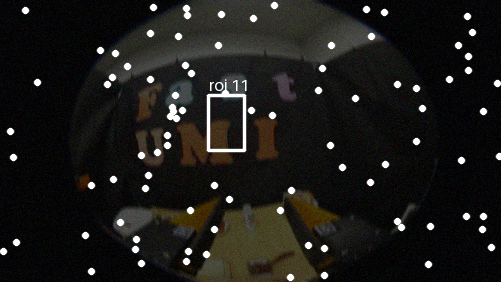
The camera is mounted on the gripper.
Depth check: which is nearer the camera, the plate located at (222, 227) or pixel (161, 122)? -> That would be the plate located at (222, 227).
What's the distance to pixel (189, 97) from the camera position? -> I'd estimate 0.792 meters.
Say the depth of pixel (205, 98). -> It's 0.811 meters away.
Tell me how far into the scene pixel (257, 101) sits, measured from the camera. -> Somewhere near 0.881 meters.
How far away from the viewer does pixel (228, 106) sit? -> I'd say 0.842 meters.
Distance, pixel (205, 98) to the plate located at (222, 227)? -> Approximately 0.937 meters.
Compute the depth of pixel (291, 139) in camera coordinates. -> Depth: 0.950 meters.
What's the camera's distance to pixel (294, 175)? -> I'd say 0.961 meters.
